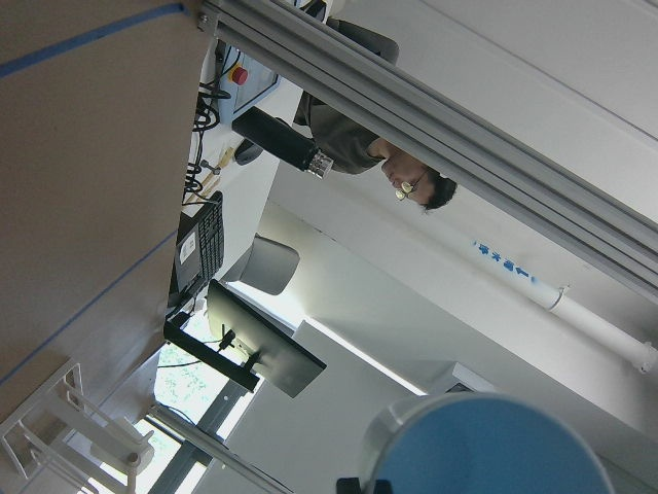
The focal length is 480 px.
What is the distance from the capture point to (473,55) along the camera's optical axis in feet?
7.427

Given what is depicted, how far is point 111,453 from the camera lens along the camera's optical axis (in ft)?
2.111

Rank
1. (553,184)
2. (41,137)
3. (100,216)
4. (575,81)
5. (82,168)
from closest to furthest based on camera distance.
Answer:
(41,137)
(553,184)
(82,168)
(100,216)
(575,81)

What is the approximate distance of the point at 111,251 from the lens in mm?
636

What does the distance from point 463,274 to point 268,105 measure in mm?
1725

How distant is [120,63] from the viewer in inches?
17.39

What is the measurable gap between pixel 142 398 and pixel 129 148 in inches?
35.18

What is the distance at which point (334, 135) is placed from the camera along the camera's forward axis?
179.6 centimetres

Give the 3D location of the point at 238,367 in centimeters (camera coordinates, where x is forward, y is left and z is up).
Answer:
(123.0, 23.5, -30.4)

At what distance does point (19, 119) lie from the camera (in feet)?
1.227

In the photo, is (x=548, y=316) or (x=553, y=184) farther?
(x=548, y=316)

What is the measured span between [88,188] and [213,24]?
8.58 inches

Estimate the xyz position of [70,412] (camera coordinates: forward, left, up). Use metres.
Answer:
(0.664, 0.361, -0.226)

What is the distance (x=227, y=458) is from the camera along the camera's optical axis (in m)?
1.328

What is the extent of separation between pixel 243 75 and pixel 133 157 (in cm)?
33.7

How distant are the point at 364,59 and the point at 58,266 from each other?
0.404m

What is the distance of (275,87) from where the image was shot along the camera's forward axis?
103.4 centimetres

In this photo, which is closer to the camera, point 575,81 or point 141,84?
point 141,84

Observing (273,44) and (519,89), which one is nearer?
(273,44)

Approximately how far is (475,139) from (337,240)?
2.013 meters

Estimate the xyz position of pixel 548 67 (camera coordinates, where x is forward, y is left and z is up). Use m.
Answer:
(2.167, -0.995, 0.828)

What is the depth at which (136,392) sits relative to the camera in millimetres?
1150

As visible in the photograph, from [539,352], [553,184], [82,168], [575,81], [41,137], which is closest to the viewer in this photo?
[41,137]
